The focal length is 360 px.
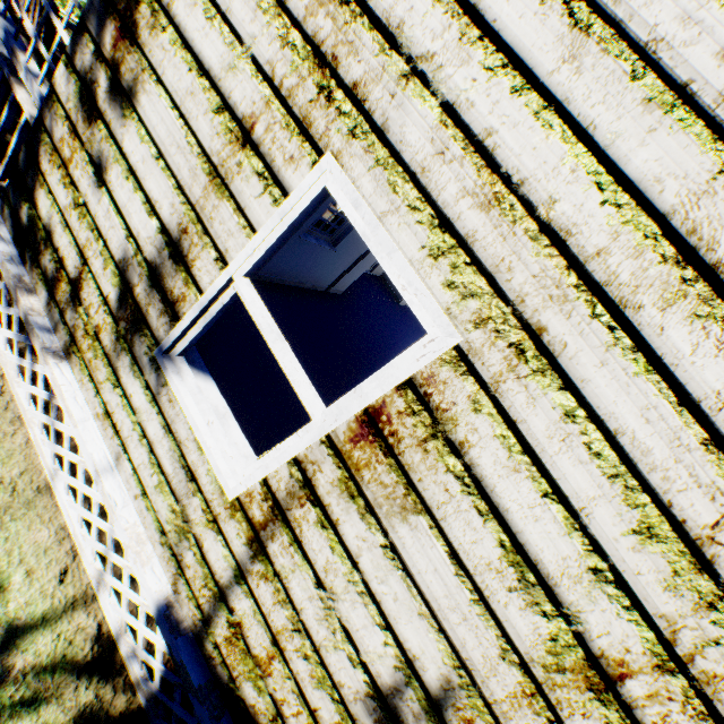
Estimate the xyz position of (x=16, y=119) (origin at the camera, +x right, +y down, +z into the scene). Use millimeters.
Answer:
(-3698, -2596, 3873)

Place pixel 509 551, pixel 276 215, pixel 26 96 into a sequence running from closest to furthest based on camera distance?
1. pixel 509 551
2. pixel 276 215
3. pixel 26 96

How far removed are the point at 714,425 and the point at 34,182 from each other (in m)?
4.23

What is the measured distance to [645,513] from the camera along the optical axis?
1227mm

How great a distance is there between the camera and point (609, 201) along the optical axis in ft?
3.94

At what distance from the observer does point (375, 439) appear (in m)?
1.65

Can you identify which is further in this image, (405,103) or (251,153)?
(251,153)

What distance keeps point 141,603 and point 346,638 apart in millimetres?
1857

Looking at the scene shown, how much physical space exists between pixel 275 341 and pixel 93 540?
2577mm

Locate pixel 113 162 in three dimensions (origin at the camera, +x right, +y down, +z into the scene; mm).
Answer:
(-1588, -1277, 2314)

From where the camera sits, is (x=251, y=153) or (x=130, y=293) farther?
(x=130, y=293)

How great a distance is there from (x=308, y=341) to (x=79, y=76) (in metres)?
3.91

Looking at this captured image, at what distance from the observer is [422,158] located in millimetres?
1458

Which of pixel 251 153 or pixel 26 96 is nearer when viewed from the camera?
pixel 251 153

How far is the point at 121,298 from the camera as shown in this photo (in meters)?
2.39

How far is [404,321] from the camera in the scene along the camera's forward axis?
10.8m

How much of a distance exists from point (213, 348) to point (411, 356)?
10.5ft

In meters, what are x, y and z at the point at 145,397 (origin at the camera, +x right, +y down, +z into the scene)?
(-1.41, 0.23, 2.36)

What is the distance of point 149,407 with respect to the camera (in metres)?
2.35

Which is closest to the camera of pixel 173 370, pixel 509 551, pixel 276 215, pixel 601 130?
pixel 601 130

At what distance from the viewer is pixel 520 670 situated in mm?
1449

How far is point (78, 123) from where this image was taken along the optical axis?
8.02 ft

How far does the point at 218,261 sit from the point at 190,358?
2.53ft
